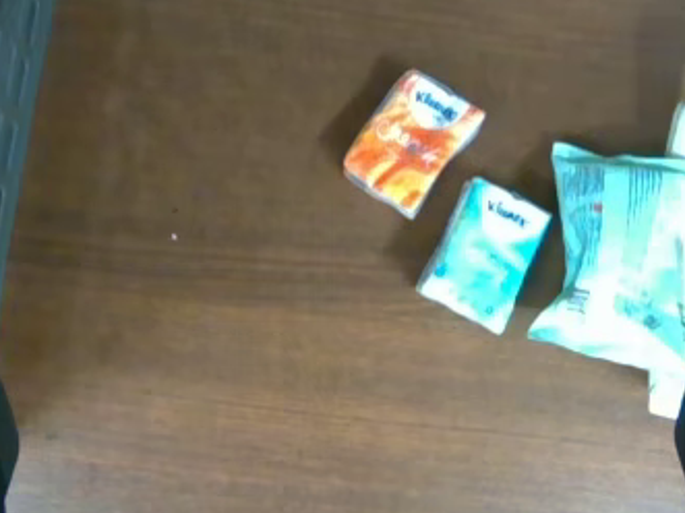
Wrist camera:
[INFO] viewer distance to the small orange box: 15.6 inches
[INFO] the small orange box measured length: 3.1 inches
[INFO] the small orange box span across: 2.0 inches
